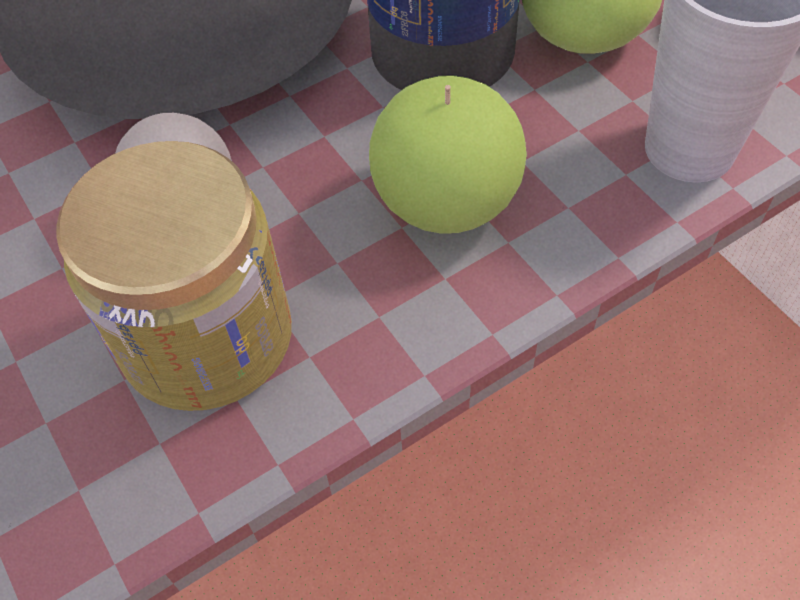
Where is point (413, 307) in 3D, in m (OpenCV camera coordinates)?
(0.007, 0.004, 0.452)

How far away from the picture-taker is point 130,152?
0.380 meters

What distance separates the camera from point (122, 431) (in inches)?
16.55

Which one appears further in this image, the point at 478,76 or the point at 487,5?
the point at 478,76

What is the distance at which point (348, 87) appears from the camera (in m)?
0.538

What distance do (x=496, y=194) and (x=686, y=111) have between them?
10.4 cm

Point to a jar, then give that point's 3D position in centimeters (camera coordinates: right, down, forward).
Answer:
(177, 273), at (-8.5, -1.0, 34.5)

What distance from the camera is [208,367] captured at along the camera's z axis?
389 millimetres

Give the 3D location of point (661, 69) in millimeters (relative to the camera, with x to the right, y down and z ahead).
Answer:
(128, -113, 445)

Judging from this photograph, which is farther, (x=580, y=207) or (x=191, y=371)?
(x=580, y=207)

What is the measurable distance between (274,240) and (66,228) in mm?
136

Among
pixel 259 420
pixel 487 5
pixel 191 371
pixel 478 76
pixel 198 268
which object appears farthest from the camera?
pixel 478 76

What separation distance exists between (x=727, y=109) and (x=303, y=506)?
0.905 ft

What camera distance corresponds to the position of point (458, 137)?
0.420 metres

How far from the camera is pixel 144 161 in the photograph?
377 millimetres

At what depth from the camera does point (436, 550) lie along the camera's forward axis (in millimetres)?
1055

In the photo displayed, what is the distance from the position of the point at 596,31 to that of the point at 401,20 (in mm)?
109

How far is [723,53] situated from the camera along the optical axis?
405mm
